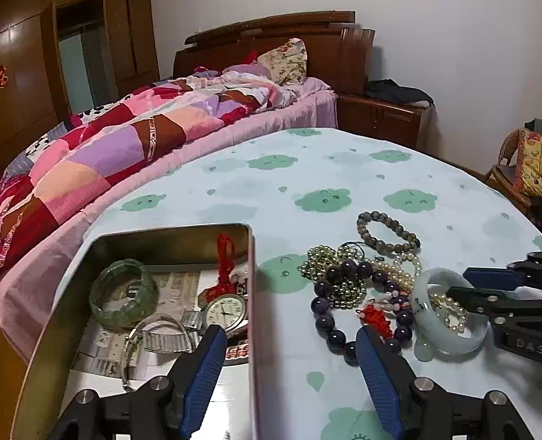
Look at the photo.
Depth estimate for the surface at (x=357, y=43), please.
Around 1.405 metres.
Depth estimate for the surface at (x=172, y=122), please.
Around 0.951 metres.
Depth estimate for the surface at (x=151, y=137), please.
Around 0.866 metres.
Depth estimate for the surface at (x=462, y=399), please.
Around 0.055 metres.
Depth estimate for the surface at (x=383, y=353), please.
Around 0.083 metres.
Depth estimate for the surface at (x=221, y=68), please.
Around 2.076 metres.
